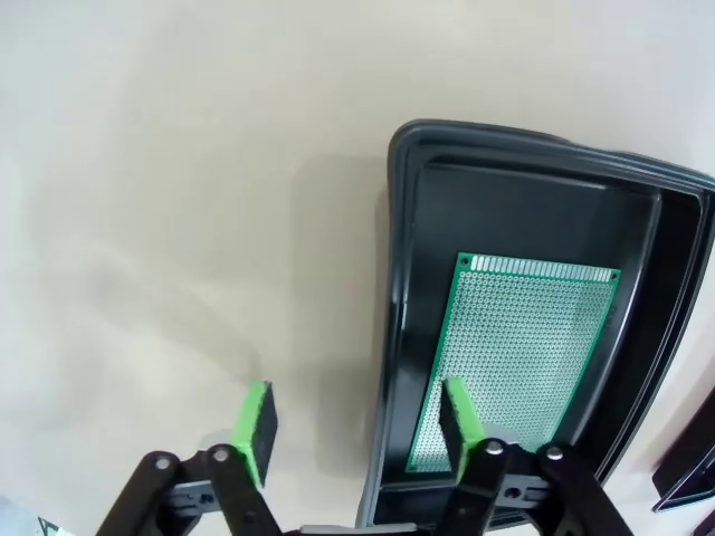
The range offset of the green perforated BCB at (520, 357) beyond the spot at (194, 223) is 3 cm.
The camera is separated from the spot at (190, 74) by 12 cm.
In this image, the depth of the spot at (600, 467) is roughly 17 cm.
The spot at (600, 467) and the green perforated BCB at (520, 357) sit about 9 cm from each other.
The depth of the spot at (488, 469) is 9 cm.
